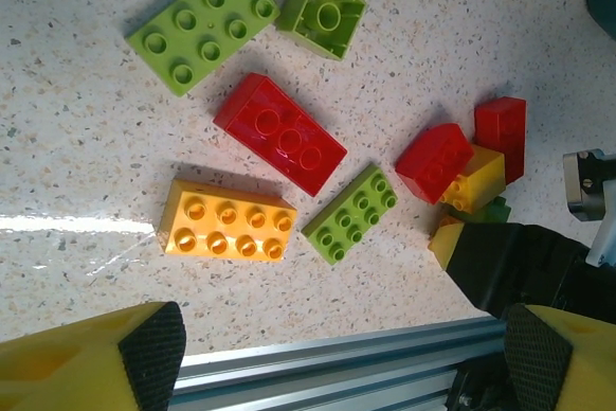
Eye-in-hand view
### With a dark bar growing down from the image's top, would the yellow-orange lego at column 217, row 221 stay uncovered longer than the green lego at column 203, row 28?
yes

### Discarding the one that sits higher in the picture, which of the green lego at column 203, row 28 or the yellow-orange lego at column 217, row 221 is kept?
the yellow-orange lego

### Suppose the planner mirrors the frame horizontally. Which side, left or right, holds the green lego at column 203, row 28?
right

